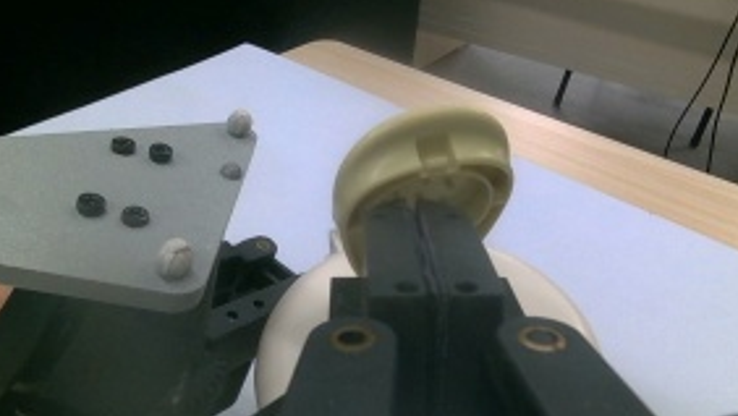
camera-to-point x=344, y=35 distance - 1.17 m
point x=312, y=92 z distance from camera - 0.47 m
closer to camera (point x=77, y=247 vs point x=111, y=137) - point x=77, y=247
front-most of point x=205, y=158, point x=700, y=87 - point x=205, y=158
